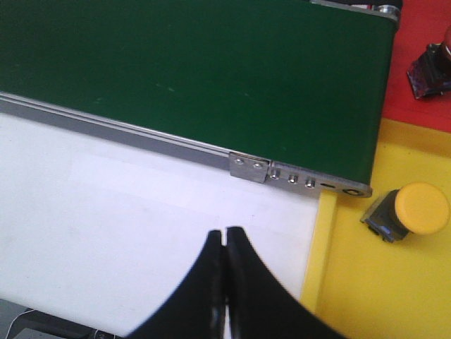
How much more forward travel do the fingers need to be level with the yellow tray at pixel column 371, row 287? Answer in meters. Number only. 0.151
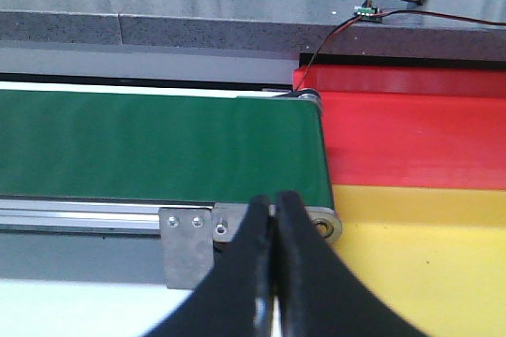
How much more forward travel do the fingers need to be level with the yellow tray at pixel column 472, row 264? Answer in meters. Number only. 0.180
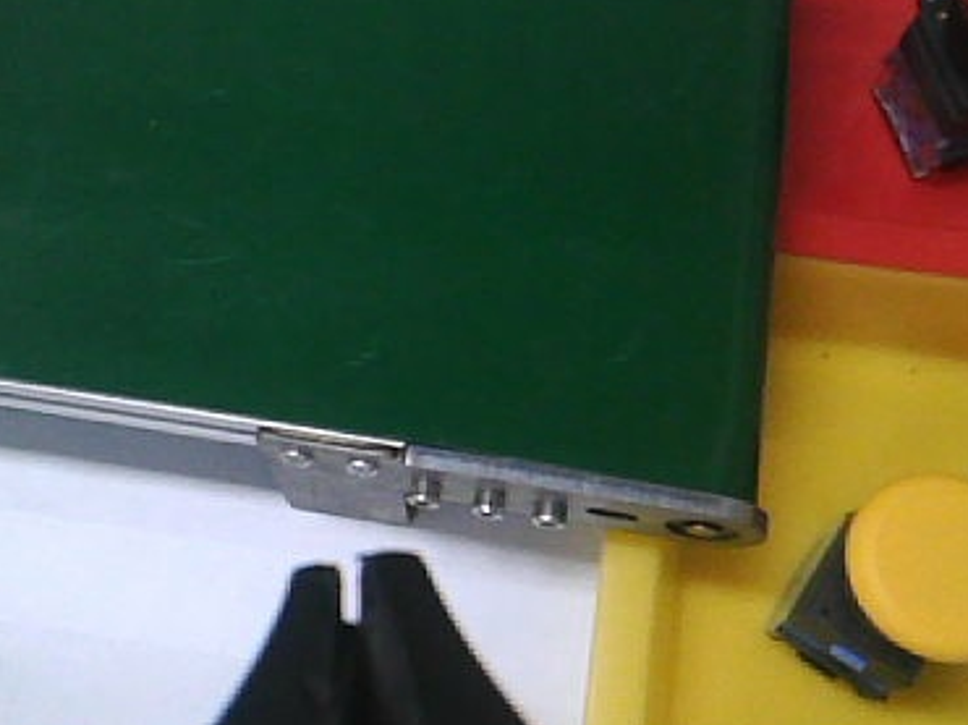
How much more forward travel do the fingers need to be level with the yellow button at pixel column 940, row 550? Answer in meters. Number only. 0.134
